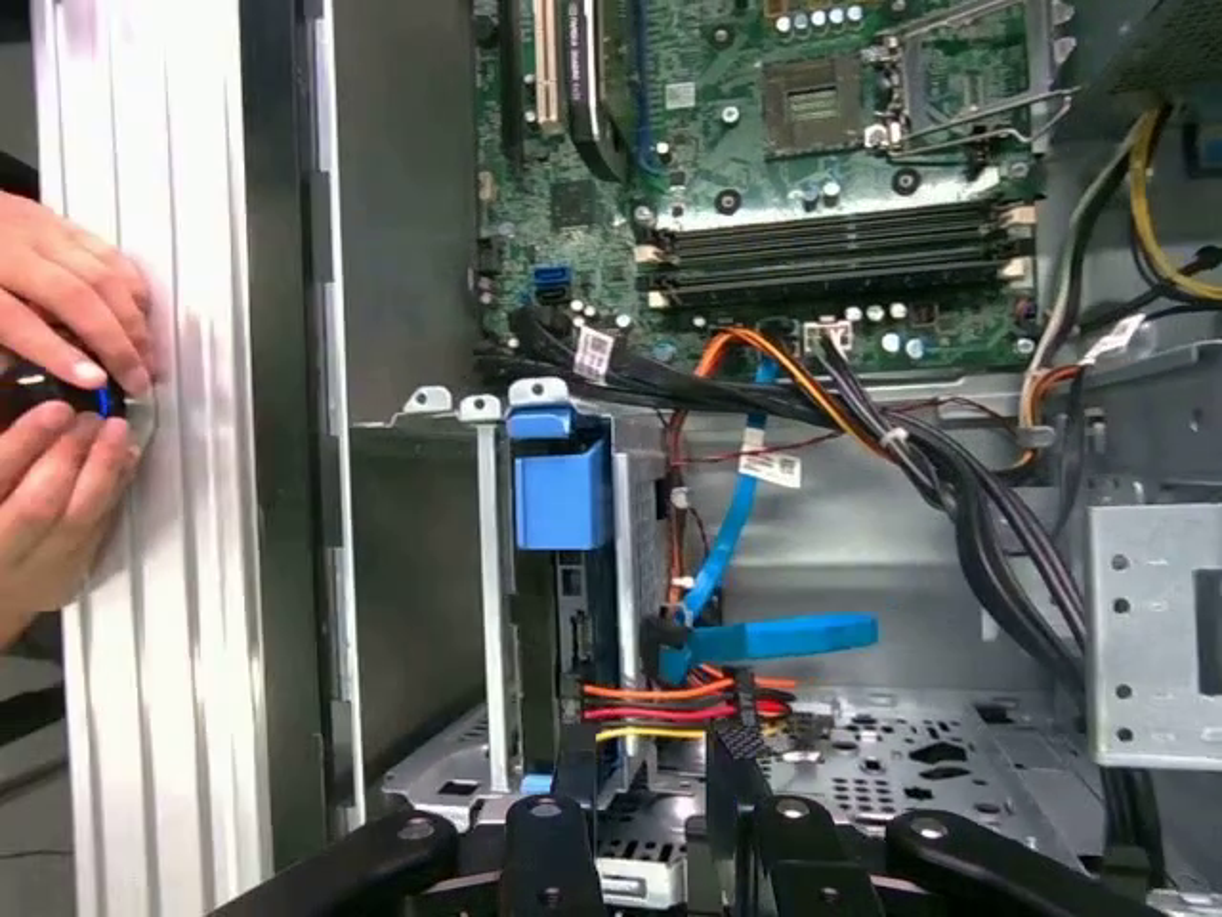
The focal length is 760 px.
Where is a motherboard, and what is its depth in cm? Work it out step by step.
Location: (799, 170)
Edges: (480, 187), (1039, 187)
Apparent span = 1039 - 480 = 559 px
Physical span: about 24.7 cm
Distance = focal length * physical span / apparent span = 760 * 24.7 / 559 = 33.6 cm
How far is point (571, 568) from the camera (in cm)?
21.8
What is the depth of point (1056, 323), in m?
0.300
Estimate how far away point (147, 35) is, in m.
0.442
